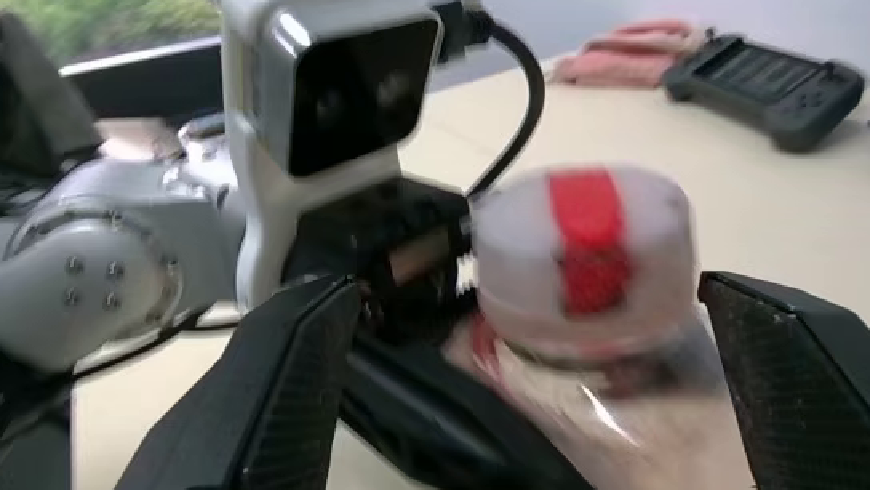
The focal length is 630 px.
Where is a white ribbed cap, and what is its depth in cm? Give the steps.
Location: (656, 276)
Edge pixels: (479, 265), (693, 258)
Apparent size = √((693 - 479)² + (265 - 258)²) = 214 px
Physical size ≈ 3.6 cm
Distance = focal length × physical size / apparent size = 630 × 3.6 / 214 = 10.6 cm
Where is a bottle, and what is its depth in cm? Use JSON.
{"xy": [592, 338], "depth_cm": 10.0}
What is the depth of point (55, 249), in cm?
20.0
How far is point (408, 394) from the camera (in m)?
0.121
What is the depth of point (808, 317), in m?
0.076
